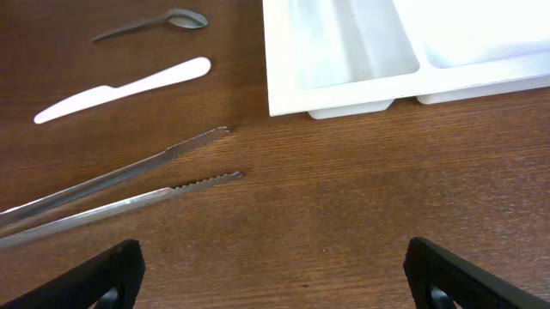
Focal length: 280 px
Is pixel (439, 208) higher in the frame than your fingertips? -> Yes.
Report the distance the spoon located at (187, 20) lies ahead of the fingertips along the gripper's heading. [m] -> 0.249 m.
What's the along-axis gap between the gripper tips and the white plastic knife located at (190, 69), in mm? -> Approx. 193 mm.
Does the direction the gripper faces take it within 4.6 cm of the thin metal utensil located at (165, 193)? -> No
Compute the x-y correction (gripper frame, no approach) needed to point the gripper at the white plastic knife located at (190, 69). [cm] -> You'd move 7.9 cm to the left and 3.0 cm up.
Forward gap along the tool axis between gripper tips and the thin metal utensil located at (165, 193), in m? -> 0.099 m or so.
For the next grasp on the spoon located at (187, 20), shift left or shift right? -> I'd say left.
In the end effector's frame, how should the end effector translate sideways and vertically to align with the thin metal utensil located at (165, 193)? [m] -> To center the thin metal utensil located at (165, 193) on the tool axis, the gripper moves 0.080 m to the left and 0.042 m down.
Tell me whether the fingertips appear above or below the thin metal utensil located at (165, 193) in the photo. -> In the photo, the fingertips are below the thin metal utensil located at (165, 193).
